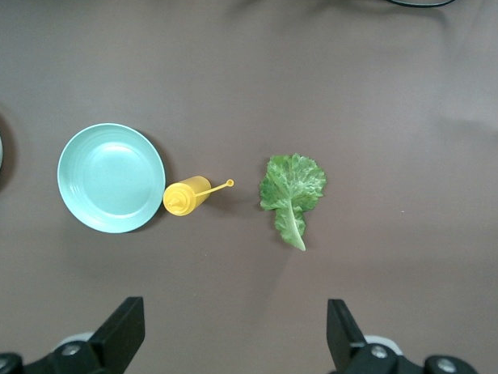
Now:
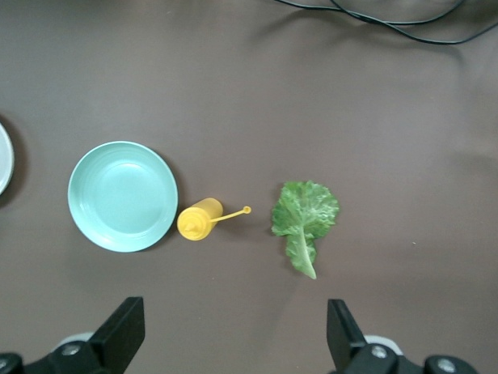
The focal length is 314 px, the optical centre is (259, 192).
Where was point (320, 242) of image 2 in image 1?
[309, 214]
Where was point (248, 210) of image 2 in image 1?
[231, 183]
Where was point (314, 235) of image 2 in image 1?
[303, 208]
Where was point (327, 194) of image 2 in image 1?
[314, 166]
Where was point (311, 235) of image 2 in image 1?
[300, 208]
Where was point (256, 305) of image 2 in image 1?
[249, 279]
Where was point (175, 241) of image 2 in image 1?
[164, 220]
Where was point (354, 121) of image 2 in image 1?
[338, 92]
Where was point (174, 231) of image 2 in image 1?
[163, 210]
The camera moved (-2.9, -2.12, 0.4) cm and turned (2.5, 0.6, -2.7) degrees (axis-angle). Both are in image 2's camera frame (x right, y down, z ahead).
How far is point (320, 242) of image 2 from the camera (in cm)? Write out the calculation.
In image 1: (309, 214)
Lens distortion: small
Without the rotation = (309, 214) rotated by (-2.5, -0.6, 2.7) degrees = (304, 230)
Disparity in x = 304 − 320 = -16 px
Pixels from centre = 304 − 259 = 45 px
Depth = (focal length × move right − pixels from centre × move ahead) ÷ disparity = (314 × (-2.9) − 45 × 0.4) ÷ (-16) = (-910.6 − 18) ÷ (-16) = -928.6 ÷ (-16) = 58.0 cm
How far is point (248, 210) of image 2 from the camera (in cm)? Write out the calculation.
In image 1: (231, 183)
Lens distortion: small
Without the rotation = (231, 183) rotated by (-2.5, -0.6, 2.7) degrees = (228, 195)
Disparity in x = 228 − 248 = -20 px
Pixels from centre = 228 − 259 = -31 px
Depth = (focal length × move right − pixels from centre × move ahead) ÷ disparity = (314 × (-2.9) − (-31) × 0.4) ÷ (-20) = (-910.6 − (-12.4)) ÷ (-20) = -898.2 ÷ (-20) = 44.9 cm
